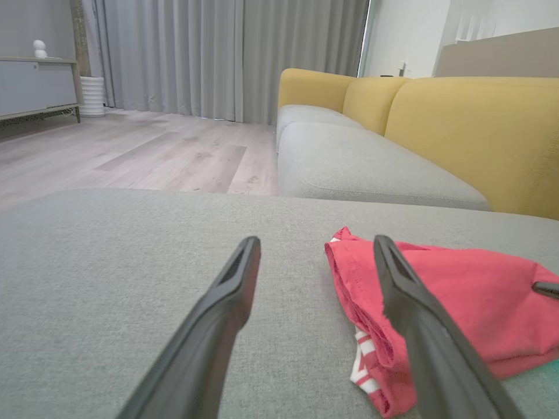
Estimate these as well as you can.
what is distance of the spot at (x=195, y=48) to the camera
3.39 meters
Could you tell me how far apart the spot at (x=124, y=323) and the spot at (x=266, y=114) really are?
3.68 meters
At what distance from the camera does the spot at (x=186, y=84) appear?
3.55 meters
